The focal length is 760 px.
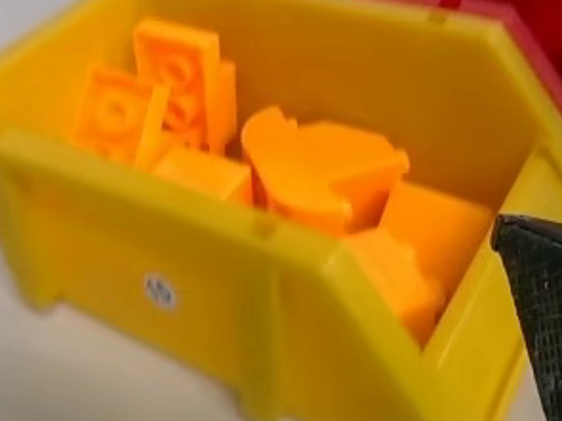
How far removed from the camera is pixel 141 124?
25.1 centimetres

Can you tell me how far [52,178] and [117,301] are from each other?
0.052 m

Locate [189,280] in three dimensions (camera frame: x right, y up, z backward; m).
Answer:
(-0.023, -0.018, -0.192)

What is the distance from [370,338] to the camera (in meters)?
0.157

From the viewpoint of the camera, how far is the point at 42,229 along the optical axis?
215mm

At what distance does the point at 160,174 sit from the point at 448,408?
4.55 inches

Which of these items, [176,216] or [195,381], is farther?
[195,381]

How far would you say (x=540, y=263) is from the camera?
9.8cm

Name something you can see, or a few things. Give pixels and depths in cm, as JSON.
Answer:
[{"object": "yellow bin", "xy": [162, 284], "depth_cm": 20.1}]

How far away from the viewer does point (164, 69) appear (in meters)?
0.260

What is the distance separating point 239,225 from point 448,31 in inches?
4.14

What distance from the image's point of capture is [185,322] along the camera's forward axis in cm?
20.9

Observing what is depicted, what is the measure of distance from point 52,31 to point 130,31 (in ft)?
0.115

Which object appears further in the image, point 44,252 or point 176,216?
point 44,252

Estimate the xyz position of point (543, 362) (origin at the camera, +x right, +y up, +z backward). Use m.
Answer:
(0.032, -0.019, -0.098)

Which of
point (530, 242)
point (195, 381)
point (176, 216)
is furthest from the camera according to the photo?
point (195, 381)

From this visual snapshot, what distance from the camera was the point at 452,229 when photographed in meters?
0.230

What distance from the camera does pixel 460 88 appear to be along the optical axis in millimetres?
237
